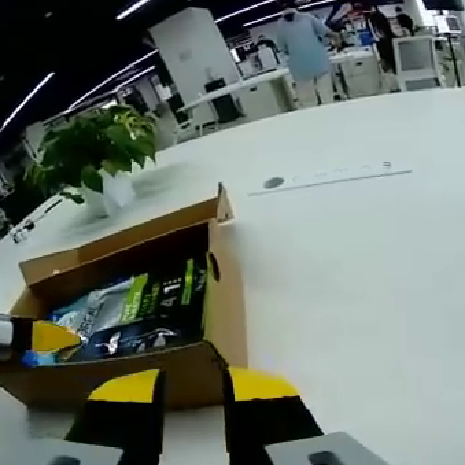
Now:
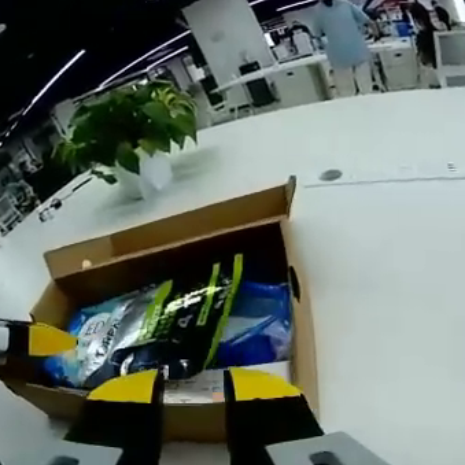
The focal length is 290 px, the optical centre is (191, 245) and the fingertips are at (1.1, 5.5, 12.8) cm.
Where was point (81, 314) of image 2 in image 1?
[53, 315]
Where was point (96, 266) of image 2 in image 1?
[64, 271]
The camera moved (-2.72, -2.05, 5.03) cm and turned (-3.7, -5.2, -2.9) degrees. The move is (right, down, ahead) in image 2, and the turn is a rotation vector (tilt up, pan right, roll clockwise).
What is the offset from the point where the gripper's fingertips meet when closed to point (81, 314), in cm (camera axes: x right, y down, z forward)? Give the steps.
Same point in image 1: (53, 315)
Lens distortion: too large to triangulate
Depth ≈ 34.5 cm
Right of the camera ≈ -14.1 cm
Down from the camera ≈ 8.9 cm
Offset = (right, down, depth) - fingertips = (-14.1, 8.9, 34.5) - (1.1, 5.5, 12.8) = (-15.2, 3.4, 21.7) cm
Between the fingers? no
